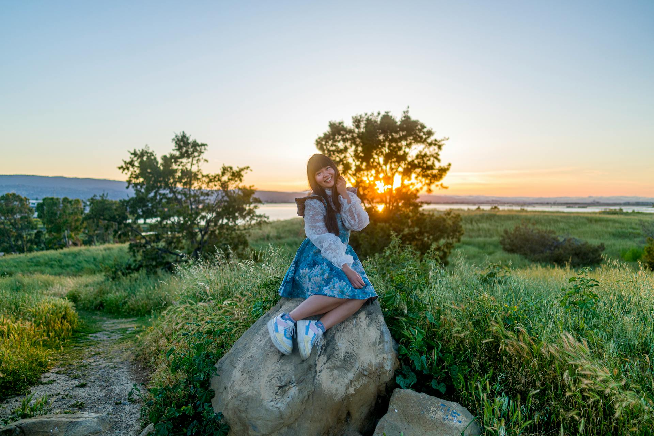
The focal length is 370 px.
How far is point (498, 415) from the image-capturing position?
336 cm

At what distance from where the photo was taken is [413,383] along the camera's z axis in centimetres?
384

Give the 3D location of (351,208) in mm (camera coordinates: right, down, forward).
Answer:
(279, -106, 4195)

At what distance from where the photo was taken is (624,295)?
578 cm

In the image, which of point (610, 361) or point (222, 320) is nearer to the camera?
point (610, 361)

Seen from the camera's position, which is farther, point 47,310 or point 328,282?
point 47,310

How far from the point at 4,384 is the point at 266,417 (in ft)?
12.9

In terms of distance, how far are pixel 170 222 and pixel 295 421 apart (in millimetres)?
10646

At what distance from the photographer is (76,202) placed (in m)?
46.5

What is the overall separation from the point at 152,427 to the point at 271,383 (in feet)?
4.95

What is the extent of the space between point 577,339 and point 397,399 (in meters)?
2.34

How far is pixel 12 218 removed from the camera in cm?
4359

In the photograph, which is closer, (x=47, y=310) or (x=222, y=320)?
(x=222, y=320)

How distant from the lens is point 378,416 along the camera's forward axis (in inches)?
149

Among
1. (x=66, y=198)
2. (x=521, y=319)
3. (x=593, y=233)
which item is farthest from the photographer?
(x=66, y=198)

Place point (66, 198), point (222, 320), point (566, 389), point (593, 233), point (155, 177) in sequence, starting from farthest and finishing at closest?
point (66, 198) → point (593, 233) → point (155, 177) → point (222, 320) → point (566, 389)

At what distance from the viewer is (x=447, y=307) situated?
4.71m

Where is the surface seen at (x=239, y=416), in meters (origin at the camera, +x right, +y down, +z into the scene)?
(-0.84, 1.90, 3.56)

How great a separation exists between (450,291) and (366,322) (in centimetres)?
189

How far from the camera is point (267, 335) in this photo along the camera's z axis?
4.01 meters

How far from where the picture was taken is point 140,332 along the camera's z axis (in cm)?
810

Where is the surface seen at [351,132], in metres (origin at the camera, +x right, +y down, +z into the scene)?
(1.02, -3.58, 15.55)

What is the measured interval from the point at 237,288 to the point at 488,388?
15.4ft
